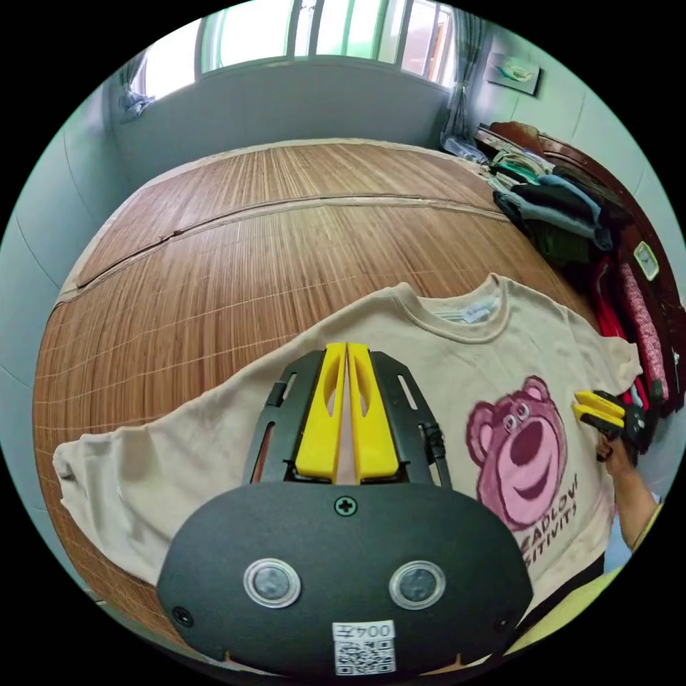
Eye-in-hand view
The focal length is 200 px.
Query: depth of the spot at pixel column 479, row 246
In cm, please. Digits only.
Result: 37.0
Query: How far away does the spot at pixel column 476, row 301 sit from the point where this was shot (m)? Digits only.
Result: 0.280
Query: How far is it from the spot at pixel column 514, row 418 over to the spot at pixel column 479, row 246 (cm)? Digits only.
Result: 37.7
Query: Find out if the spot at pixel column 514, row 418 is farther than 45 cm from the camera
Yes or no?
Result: No
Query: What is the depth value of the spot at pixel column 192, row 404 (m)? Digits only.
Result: 0.178
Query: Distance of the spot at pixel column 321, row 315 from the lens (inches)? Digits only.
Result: 9.7
